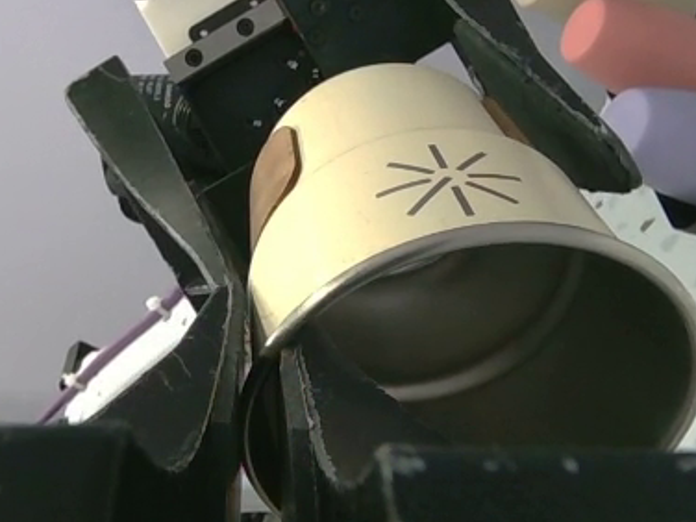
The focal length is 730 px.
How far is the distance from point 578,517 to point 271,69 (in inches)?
8.99

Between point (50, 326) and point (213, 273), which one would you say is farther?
point (50, 326)

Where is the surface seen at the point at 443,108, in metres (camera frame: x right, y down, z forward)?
(0.018, -0.029, 0.141)

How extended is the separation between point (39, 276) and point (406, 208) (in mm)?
747

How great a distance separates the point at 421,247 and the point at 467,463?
0.228 feet

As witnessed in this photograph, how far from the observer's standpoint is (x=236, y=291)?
140 mm

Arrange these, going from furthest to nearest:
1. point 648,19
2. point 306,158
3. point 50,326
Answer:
point 50,326 → point 648,19 → point 306,158

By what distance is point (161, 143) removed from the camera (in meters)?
0.211

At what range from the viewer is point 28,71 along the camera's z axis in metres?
0.670

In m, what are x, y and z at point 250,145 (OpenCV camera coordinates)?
(-0.034, -0.040, 0.247)

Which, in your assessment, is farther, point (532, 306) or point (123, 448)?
point (532, 306)

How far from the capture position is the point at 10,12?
643 millimetres

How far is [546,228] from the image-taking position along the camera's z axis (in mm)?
106

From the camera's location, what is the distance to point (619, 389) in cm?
14.6

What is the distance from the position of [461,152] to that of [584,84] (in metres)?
0.719

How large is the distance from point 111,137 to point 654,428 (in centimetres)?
16.0

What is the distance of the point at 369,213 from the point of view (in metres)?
0.111

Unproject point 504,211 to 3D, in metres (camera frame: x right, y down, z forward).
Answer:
(0.022, -0.007, 0.107)

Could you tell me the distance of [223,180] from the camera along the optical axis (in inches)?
9.19

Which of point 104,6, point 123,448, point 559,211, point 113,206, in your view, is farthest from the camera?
point 113,206

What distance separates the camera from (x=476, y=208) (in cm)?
10.7

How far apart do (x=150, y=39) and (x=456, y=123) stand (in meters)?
0.610

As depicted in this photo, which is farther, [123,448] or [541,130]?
[541,130]
